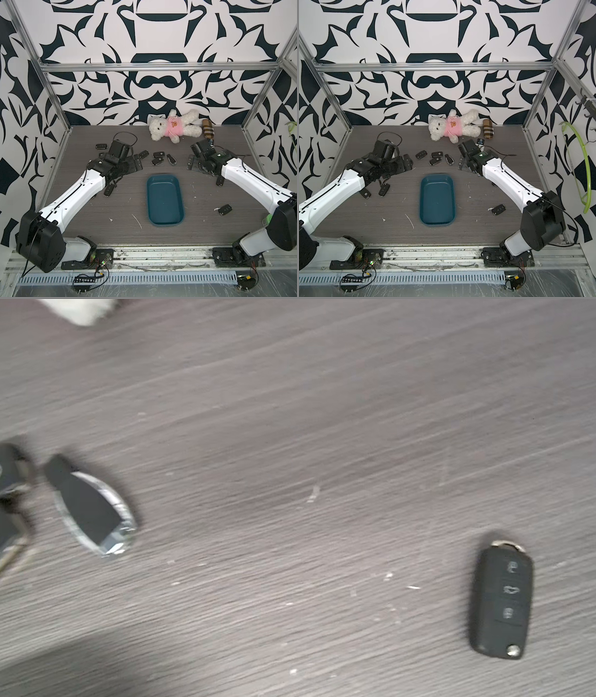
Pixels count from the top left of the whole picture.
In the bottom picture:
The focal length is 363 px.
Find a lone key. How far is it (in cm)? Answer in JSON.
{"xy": [501, 602], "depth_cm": 22.5}
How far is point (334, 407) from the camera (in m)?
0.256
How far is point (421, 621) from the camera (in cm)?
23.9
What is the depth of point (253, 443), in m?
0.255
